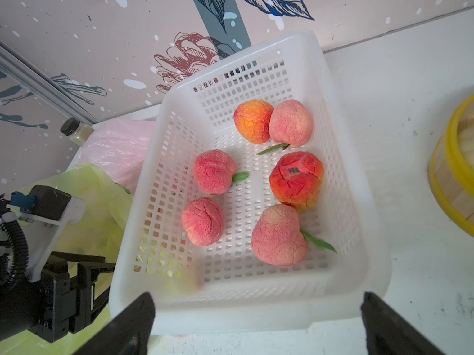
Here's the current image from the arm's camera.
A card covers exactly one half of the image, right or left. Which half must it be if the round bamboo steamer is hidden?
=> right
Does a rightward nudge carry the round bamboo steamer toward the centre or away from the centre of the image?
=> away from the centre
